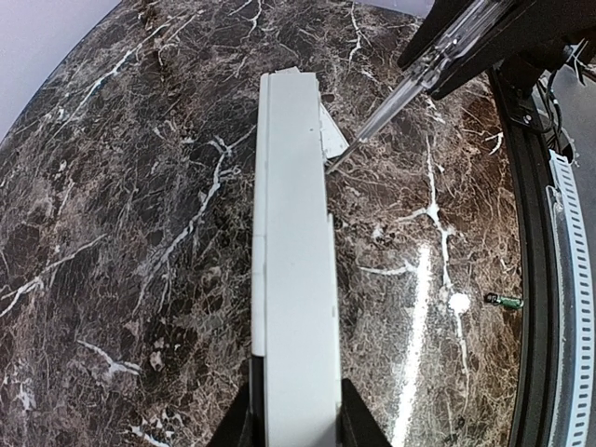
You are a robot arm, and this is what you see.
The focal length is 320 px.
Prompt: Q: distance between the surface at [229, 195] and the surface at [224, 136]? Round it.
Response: approximately 7 centimeters

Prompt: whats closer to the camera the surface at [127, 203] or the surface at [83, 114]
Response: the surface at [127, 203]

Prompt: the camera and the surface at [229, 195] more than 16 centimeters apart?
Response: yes

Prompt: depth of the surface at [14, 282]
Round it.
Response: approximately 25 centimeters

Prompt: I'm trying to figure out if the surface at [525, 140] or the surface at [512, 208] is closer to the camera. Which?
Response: the surface at [512, 208]

